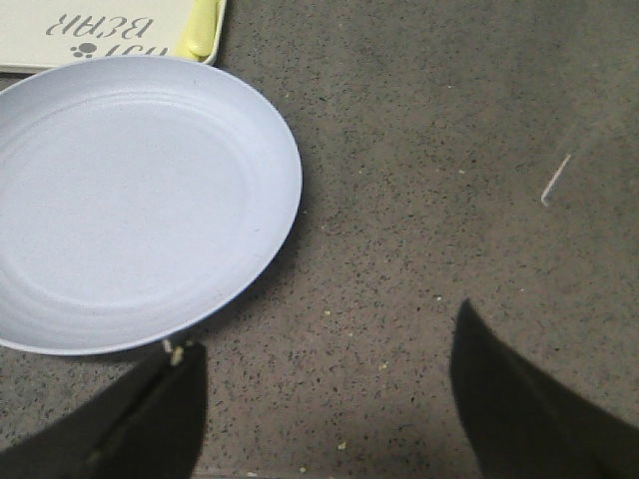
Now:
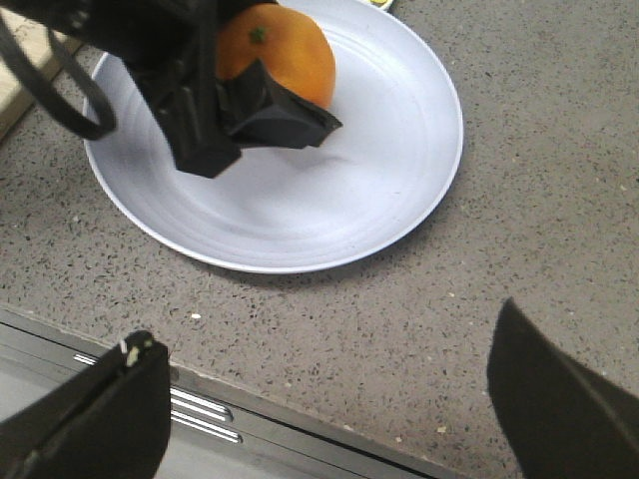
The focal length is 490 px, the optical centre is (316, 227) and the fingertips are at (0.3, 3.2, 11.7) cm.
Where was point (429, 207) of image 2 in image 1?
[284, 235]
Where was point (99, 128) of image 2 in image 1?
out of view
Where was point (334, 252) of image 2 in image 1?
[203, 305]
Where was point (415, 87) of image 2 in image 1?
[252, 127]
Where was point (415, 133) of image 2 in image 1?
[262, 169]
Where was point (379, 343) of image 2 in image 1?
[268, 381]
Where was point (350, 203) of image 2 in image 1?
[213, 252]
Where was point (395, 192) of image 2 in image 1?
[254, 230]
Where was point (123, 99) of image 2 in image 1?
out of view
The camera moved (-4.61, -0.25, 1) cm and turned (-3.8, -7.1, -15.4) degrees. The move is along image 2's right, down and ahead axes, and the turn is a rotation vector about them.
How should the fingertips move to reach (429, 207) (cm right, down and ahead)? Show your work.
Same point in image 1: (284, 235)
Lens distortion: small
With the camera's turn undone = (284, 235) rotated by (3.8, 7.1, 15.4) degrees = (347, 202)
Parallax in x = 347 - 429 = -82 px
Pixels from centre = 347 - 316 = 31 px
Depth = (focal length * move right - pixels from centre * move ahead) / parallax = (490 * (-4.61) - 31 * 1) / (-82) = (-2258.9 - 31) / (-82) = -2289.9 / (-82) = 27.9 cm
Right of the camera = (x - centre x) * depth / focal length = (429 - 316) * 27.9 / 490 = 6.4 cm
Down from the camera = (y - centre y) * depth / focal length = (207 - 227) * 27.9 / 490 = -1.1 cm
From the fingertips = (right, down, depth) - fingertips = (6.4, -1.1, 27.9) - (0.3, 3.2, 11.7) = (6.1, -4.3, 16.2) cm
If I closed now, would that point be between the fingertips? no
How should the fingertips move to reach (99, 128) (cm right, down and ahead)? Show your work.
Same point in image 1: out of view, so can't triangulate
Depth ~ 21.7 cm
Right of the camera = (x - centre x) * depth / focal length = (99 - 316) * 21.7 / 490 = -9.6 cm
Down from the camera = (y - centre y) * depth / focal length = (128 - 227) * 21.7 / 490 = -4.4 cm
From the fingertips = (right, down, depth) - fingertips = (-9.6, -4.4, 21.7) - (0.3, 3.2, 11.7) = (-9.9, -7.6, 10.0) cm
If I closed now, would that point be between the fingertips? no
